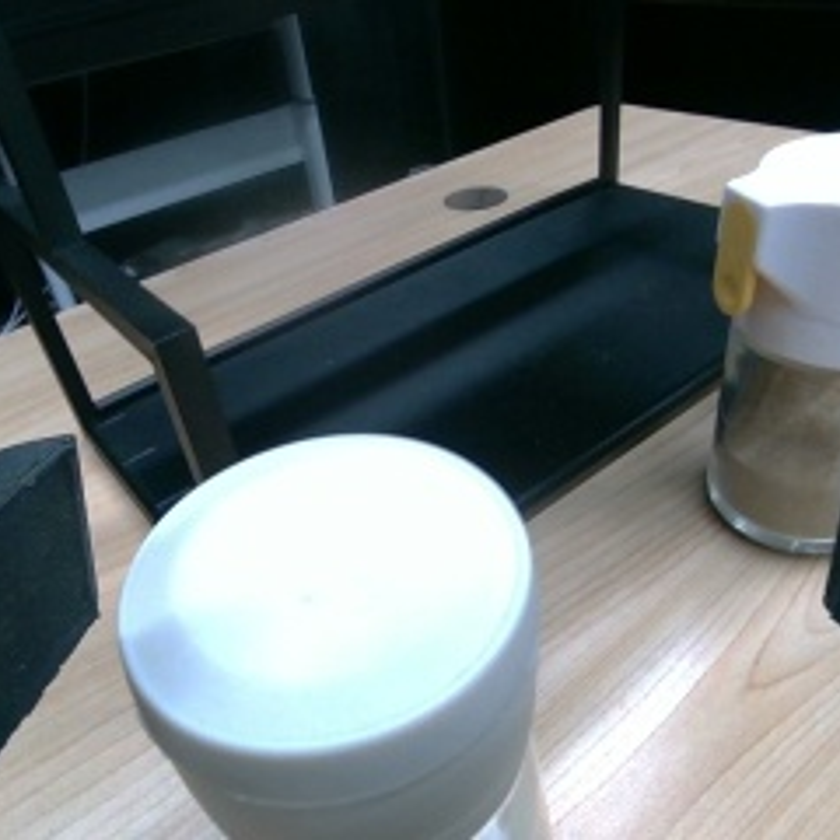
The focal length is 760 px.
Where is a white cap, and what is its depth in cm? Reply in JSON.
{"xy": [327, 603], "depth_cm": 9.7}
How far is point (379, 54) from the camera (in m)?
2.135
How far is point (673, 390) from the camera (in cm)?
33.1
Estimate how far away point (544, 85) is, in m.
1.520
